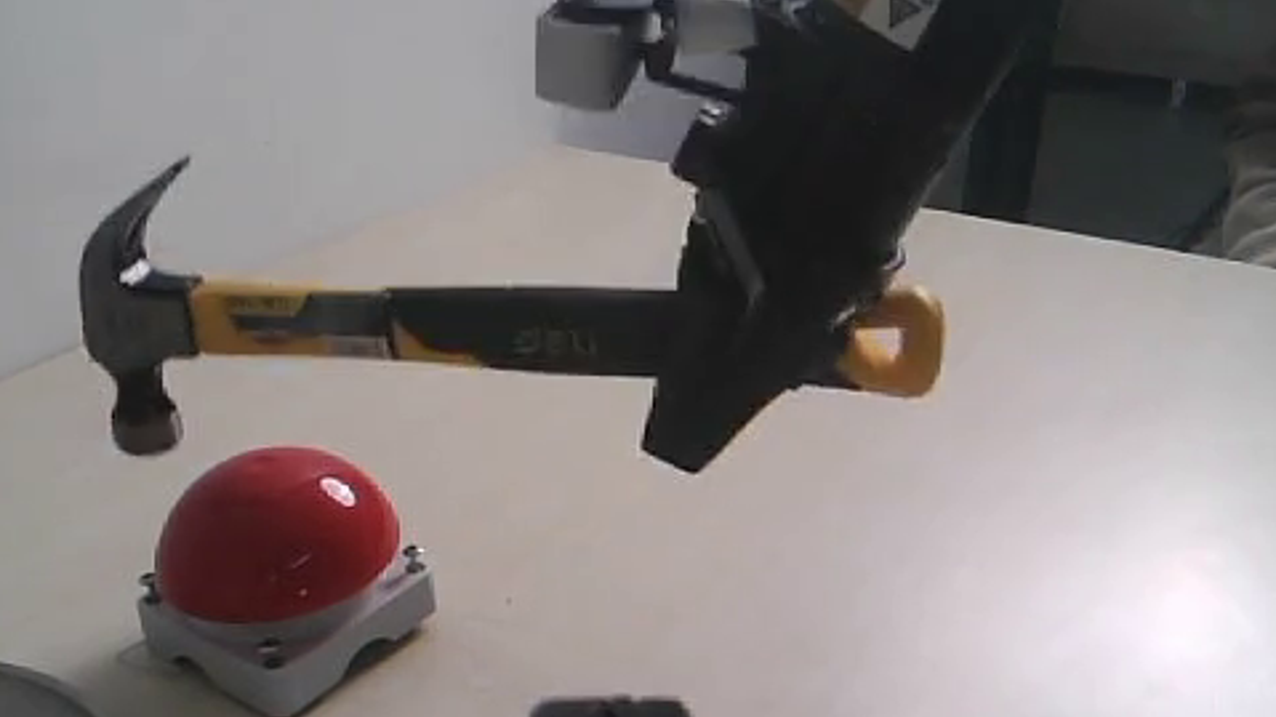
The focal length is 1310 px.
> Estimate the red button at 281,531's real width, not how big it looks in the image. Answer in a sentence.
The width of the red button at 281,531 is 88 millimetres.
